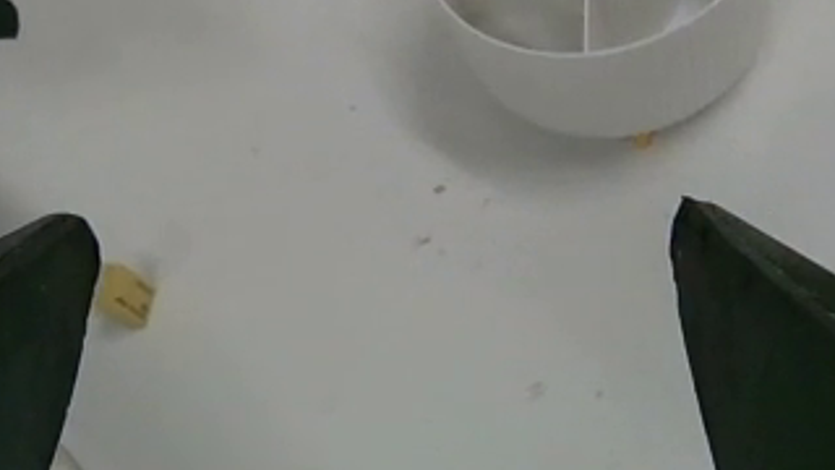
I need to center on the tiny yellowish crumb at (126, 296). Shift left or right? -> left
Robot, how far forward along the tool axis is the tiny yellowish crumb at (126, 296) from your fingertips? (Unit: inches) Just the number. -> 6.3
